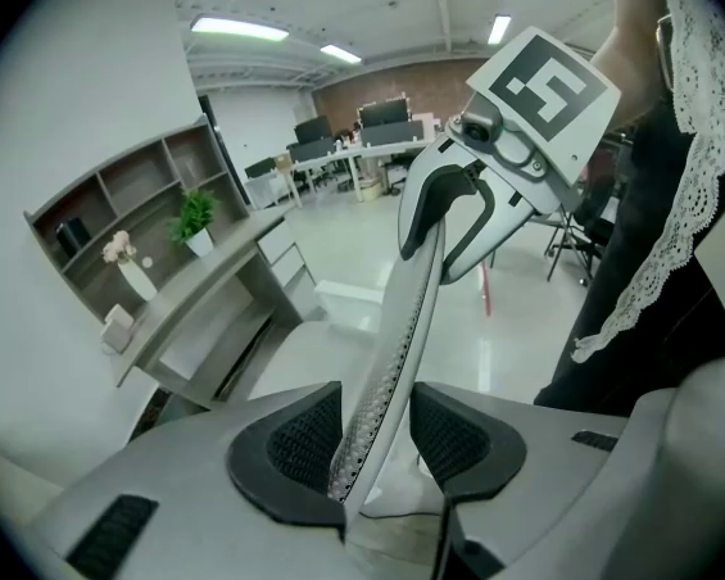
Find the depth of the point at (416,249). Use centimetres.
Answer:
Maybe 17cm.
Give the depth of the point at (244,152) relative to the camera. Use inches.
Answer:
The point at (244,152) sits about 122in away.
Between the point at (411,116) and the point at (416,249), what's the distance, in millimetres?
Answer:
Estimated: 2658mm.
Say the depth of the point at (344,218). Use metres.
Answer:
Somewhere near 2.46m.
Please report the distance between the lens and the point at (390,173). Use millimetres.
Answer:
The camera is 3003mm from the point at (390,173).
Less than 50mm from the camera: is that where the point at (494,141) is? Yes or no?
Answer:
no
